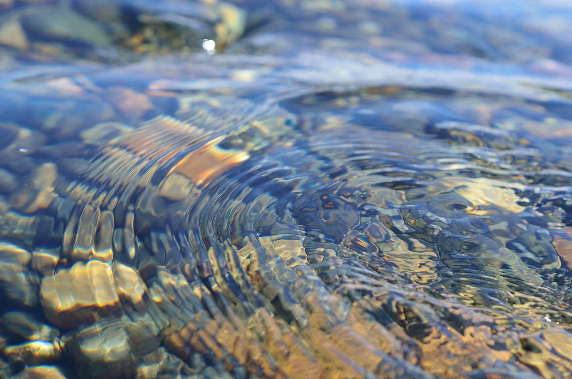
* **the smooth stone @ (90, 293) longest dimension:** 8 cm.
